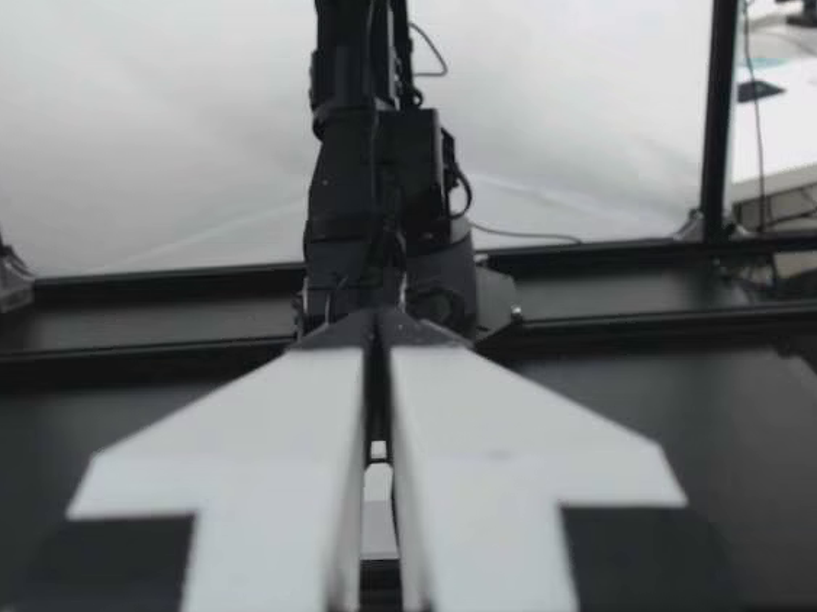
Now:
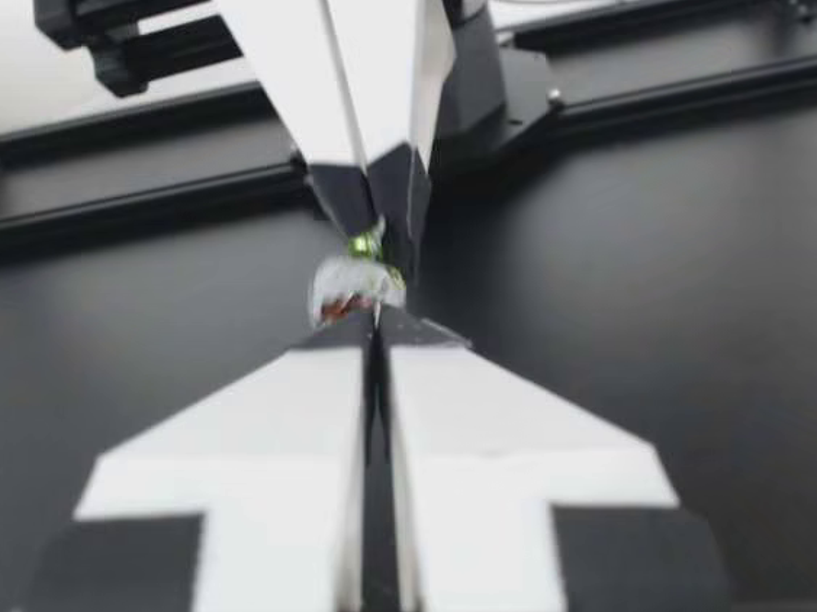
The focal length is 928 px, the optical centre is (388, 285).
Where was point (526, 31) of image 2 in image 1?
[498, 255]
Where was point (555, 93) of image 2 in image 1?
[517, 310]
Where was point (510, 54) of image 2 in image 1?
[483, 272]
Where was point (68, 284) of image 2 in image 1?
[93, 414]
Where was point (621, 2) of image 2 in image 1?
[578, 242]
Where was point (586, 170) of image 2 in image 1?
[537, 375]
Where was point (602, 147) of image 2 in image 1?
[552, 358]
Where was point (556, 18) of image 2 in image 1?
[525, 248]
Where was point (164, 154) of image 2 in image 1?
[183, 315]
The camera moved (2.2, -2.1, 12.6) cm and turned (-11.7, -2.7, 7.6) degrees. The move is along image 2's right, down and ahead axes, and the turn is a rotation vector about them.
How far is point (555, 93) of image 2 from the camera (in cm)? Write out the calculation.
Match in image 1: (517, 310)
Lens distortion: small
Without the rotation = (517, 310) rotated by (11.7, 2.7, -7.6) degrees = (554, 98)
Disparity in y = 98 - 93 = 5 px, too small to triangulate
Estimated depth ≈ 63.7 cm
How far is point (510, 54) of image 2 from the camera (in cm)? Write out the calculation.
Match in image 1: (483, 272)
Lens distortion: small
Without the rotation = (483, 272) rotated by (11.7, 2.7, -7.6) degrees = (515, 63)
Disparity in y = 63 - 54 = 9 px, too small to triangulate
Estimated depth ≈ 70.5 cm
